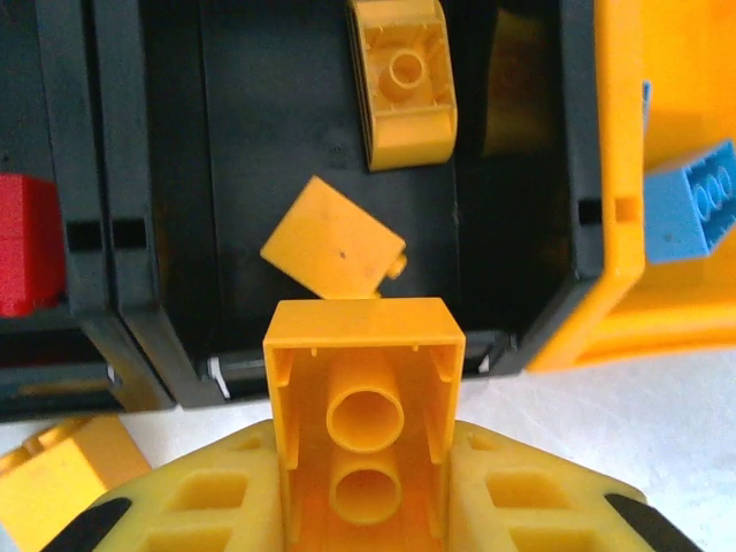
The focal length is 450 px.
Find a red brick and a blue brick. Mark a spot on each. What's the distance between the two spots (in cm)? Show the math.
Red brick: pixel (25, 242), depth ≈ 13.6 cm
Blue brick: pixel (690, 201), depth ≈ 15.1 cm
Offset in the image plane ≈ 21.4 cm
Depth offset = 15.1 - 13.6 = 1.5 cm
Distance = sqrt(offset in the image plane^2 + depth offset^2) = sqrt(21.4^2 + 1.5^2) = 21.5 cm
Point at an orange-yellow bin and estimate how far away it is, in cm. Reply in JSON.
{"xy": [615, 138], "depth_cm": 11.4}
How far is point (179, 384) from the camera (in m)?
0.13
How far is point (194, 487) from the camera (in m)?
0.07
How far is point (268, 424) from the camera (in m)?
0.09
